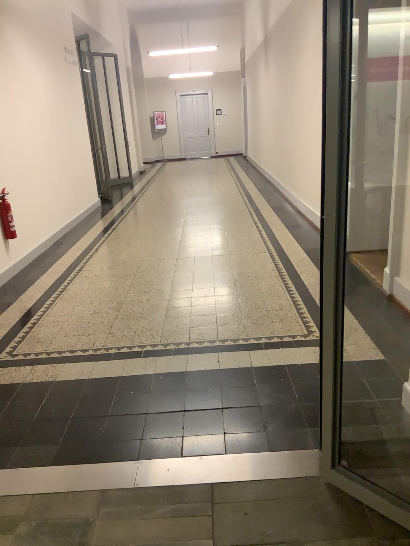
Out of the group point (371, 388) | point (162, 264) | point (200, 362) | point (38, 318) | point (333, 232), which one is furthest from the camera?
point (162, 264)

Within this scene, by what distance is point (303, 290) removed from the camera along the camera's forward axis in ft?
12.5

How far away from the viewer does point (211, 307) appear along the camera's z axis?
3.62 meters

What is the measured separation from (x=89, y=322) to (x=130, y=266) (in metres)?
1.34

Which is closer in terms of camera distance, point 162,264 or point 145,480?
point 145,480

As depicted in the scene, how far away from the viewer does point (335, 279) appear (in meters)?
1.55

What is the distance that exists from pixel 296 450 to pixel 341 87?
59.2 inches

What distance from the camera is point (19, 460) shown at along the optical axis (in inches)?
82.0

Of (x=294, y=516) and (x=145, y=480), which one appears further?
(x=145, y=480)

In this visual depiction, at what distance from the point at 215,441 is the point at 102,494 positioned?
0.55 meters

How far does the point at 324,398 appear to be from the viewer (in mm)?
1722

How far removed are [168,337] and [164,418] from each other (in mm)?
904

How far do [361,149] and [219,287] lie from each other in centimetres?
199

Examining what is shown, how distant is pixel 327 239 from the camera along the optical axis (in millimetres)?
1521

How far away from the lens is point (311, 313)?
340cm

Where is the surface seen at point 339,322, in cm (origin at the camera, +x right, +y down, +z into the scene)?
(48, 20, 161)

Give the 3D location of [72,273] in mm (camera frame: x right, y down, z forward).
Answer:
(-1382, 63, 4766)

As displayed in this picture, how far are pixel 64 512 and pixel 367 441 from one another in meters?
1.24

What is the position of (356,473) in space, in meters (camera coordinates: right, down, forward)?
(0.62, 0.84, 1.84)

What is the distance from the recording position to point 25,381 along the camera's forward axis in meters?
2.76

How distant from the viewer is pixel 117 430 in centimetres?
223

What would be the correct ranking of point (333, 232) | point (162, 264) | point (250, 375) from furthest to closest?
point (162, 264) > point (250, 375) > point (333, 232)

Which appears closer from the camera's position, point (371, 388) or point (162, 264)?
point (371, 388)
